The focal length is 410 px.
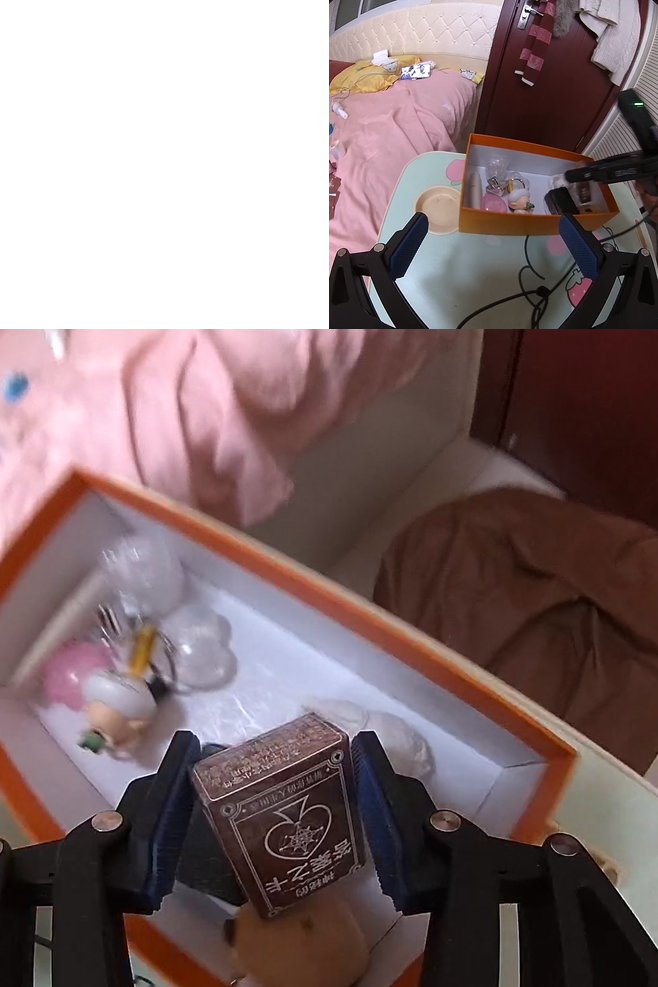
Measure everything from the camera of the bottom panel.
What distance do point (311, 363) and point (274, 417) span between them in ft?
0.26

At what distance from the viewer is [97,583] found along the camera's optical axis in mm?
197

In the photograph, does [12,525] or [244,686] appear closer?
[244,686]

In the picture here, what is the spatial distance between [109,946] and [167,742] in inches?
5.83

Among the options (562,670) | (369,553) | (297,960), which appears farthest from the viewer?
(369,553)

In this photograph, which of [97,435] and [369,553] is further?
[369,553]

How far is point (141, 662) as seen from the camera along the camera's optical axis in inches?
7.05

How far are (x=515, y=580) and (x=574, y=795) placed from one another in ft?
1.34

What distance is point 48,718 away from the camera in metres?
0.19

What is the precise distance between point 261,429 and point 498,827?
0.40 metres

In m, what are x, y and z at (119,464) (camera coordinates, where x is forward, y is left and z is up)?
(0.322, 0.194, 0.183)

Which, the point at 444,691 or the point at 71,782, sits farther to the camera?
the point at 71,782

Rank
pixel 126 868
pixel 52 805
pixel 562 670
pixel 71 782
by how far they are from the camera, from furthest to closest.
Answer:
pixel 562 670
pixel 71 782
pixel 52 805
pixel 126 868

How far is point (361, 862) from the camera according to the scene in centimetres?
12.6

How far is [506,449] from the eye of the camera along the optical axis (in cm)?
79.1

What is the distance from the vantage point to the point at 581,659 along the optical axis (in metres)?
0.47

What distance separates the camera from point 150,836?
0.227 feet

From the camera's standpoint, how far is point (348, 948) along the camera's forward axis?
12.1 centimetres

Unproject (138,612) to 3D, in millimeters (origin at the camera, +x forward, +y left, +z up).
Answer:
(186, 93, 22)

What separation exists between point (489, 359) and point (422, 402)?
178 millimetres

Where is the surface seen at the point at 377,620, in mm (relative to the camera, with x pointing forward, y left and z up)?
(123, -15, 11)

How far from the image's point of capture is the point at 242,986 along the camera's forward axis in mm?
103

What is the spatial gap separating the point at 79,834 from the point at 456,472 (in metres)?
0.94
